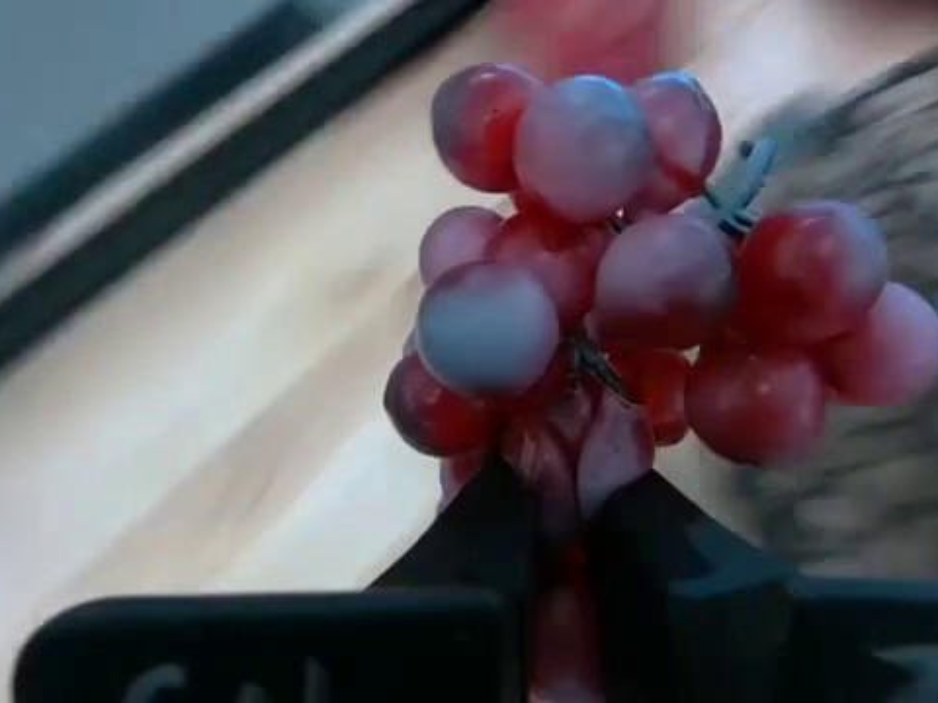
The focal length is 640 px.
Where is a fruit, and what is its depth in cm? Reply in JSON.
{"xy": [882, 362], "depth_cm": 9.1}
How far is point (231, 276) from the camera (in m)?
0.33
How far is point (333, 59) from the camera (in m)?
0.36
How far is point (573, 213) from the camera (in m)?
0.09
